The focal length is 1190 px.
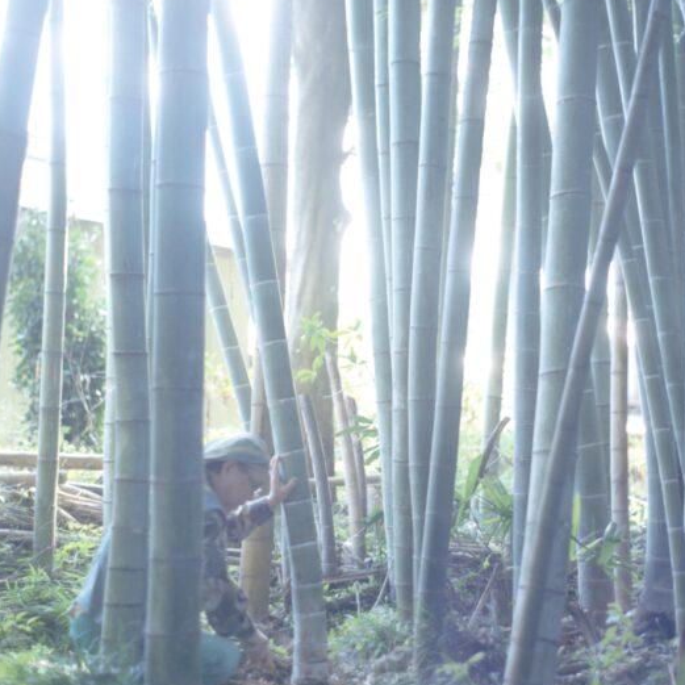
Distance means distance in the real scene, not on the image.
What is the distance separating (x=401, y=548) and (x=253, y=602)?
0.64 m

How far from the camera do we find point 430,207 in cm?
366

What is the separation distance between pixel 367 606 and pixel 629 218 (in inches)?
70.7

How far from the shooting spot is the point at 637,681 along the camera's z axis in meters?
3.35

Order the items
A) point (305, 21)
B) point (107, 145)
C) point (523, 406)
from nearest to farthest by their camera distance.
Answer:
1. point (107, 145)
2. point (523, 406)
3. point (305, 21)

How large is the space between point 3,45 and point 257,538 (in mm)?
2044

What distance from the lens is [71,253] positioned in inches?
367

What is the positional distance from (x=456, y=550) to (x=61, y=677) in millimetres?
1980

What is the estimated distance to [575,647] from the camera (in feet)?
12.8

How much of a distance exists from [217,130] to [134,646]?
231 centimetres

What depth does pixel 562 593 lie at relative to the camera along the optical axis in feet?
9.61

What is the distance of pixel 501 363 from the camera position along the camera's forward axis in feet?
19.3

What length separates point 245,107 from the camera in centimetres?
365

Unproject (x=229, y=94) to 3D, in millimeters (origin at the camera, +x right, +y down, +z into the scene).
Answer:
(-347, -763, 3657)

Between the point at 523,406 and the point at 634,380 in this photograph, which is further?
the point at 634,380

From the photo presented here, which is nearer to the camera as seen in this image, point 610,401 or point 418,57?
point 418,57

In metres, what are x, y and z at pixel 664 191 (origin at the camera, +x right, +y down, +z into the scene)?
(1.07, -0.50, 3.94)

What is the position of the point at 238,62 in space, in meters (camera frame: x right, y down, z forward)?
(-0.33, -0.88, 3.74)

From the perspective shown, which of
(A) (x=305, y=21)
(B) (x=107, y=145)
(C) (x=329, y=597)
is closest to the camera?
(B) (x=107, y=145)

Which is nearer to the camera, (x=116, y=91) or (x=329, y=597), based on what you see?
(x=116, y=91)

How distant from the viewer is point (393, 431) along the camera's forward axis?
4026 millimetres

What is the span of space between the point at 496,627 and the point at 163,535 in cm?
148

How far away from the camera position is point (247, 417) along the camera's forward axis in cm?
475
